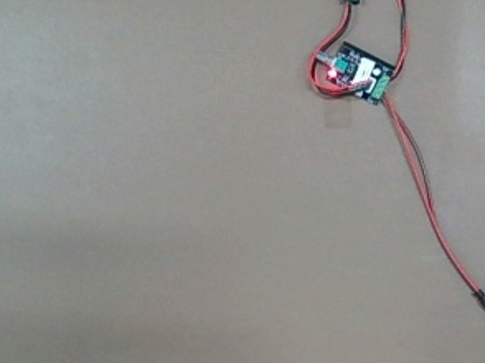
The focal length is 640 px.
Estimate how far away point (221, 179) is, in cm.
55.8
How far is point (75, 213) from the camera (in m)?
0.56
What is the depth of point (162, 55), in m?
0.54
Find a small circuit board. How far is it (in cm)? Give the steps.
Pixel: (353, 66)
Edges: (334, 61), (386, 86)
Apparent size = sqrt((386 - 334)^2 + (86 - 61)^2) = 58 px
Actual size ≈ 4.8 cm
Depth = focal length * actual size / apparent size = 640 * 4.8 / 58 = 53.0 cm
